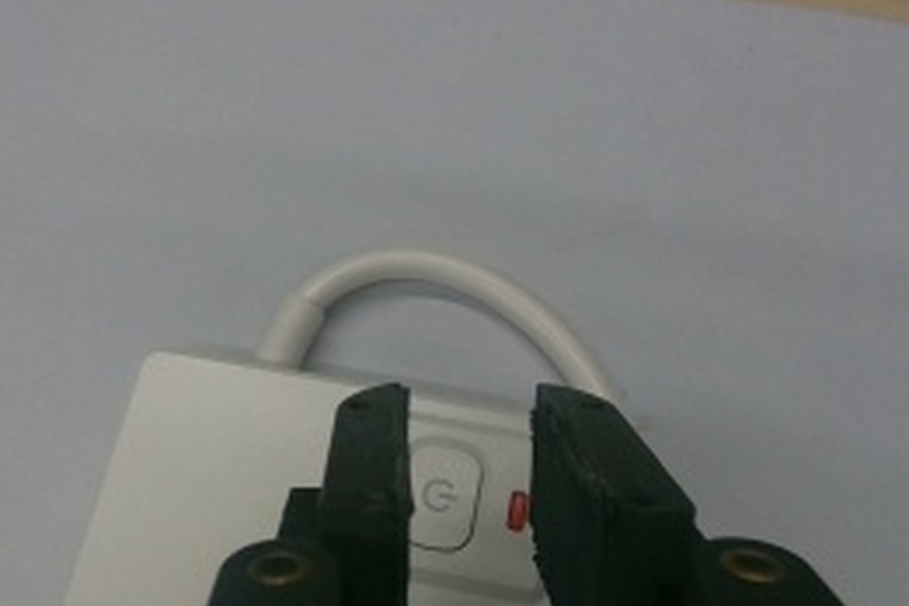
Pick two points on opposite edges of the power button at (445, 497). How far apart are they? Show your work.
Actual size ≈ 1.8 cm
Edge pixels: (445, 447), (445, 548)
Apparent size = 548 - 447 = 101 px
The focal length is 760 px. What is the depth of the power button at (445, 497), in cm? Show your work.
Depth = focal length * actual size / apparent size = 760 * 1.8 / 101 = 13.5 cm
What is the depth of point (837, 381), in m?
0.17
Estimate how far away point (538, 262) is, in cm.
17.6
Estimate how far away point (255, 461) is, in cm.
13.7
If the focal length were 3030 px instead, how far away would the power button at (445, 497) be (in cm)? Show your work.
Depth = focal length * actual size / apparent size = 3030 * 1.8 / 101 = 54.0 cm
